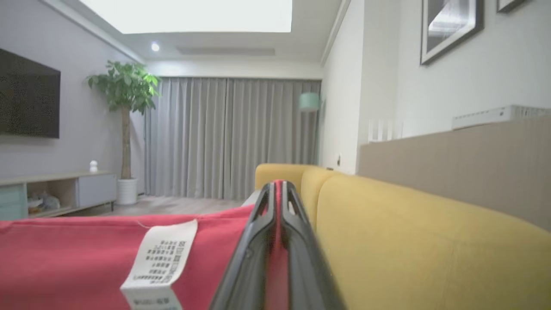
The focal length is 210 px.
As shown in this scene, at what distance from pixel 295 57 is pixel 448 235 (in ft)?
11.655

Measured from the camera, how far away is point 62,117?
2.200 meters

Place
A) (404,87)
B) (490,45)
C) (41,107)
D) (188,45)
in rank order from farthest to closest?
1. (188,45)
2. (41,107)
3. (404,87)
4. (490,45)

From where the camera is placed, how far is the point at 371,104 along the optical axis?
155.6 centimetres

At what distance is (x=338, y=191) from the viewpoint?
0.990m

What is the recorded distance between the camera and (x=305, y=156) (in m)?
3.568

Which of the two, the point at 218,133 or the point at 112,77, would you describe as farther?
the point at 218,133

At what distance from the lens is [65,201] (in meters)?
2.106

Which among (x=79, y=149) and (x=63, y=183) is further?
(x=79, y=149)

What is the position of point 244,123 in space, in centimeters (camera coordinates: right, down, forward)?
(-52.6, -82.2, 355.9)

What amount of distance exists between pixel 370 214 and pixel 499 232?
291 mm

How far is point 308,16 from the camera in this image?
2.383 metres

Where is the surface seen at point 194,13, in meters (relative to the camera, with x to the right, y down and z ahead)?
(-0.924, -1.801, 2.345)

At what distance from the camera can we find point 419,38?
50.68 inches

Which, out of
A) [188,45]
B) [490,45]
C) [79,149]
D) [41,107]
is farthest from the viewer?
[188,45]

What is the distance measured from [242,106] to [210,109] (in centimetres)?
55.1

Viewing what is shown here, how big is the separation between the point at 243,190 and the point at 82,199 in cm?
208.9

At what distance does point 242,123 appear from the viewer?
140.23 inches

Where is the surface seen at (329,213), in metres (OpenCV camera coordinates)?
(0.267, 0.207, 1.069)

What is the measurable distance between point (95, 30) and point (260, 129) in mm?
2485

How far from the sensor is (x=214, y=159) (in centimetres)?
362.0

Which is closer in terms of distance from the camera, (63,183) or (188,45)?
(63,183)

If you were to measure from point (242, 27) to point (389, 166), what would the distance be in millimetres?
2517
